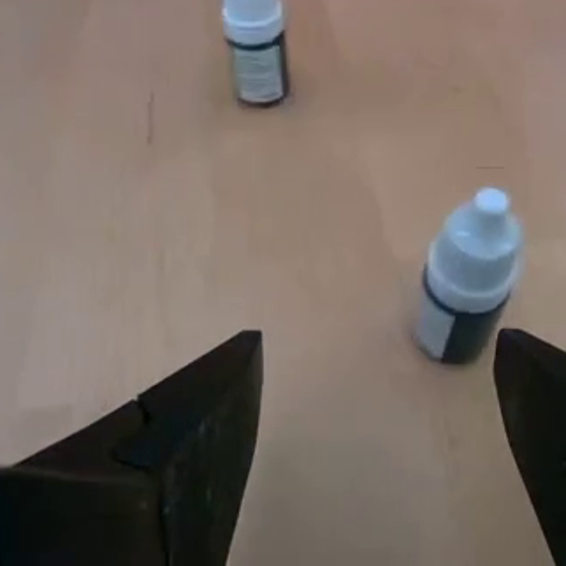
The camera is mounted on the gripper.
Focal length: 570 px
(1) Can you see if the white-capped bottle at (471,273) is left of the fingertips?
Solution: no
